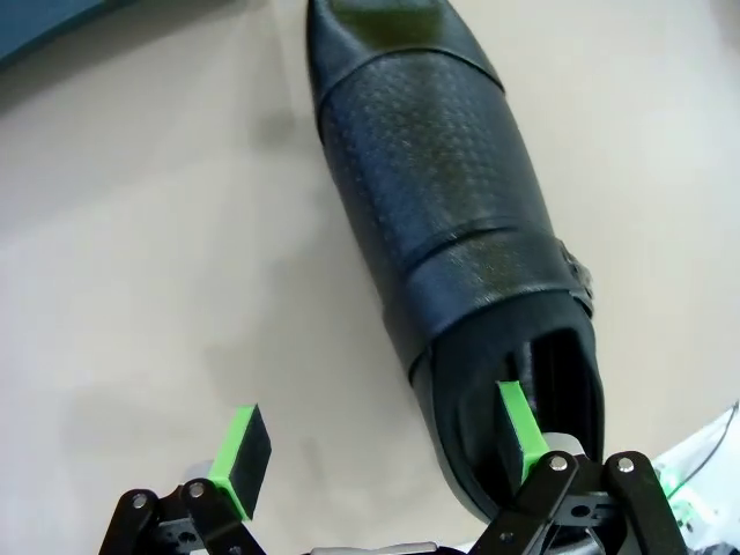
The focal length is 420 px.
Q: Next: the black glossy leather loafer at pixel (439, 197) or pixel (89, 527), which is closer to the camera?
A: The black glossy leather loafer at pixel (439, 197)
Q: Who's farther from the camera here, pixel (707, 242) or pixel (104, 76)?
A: Pixel (707, 242)
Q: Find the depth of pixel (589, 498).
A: About 91 millimeters
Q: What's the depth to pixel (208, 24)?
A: About 163 millimeters
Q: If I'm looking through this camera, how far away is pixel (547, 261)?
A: About 128 millimeters
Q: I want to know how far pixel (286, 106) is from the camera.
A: About 179 millimeters
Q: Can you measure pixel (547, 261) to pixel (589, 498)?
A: About 74 millimeters
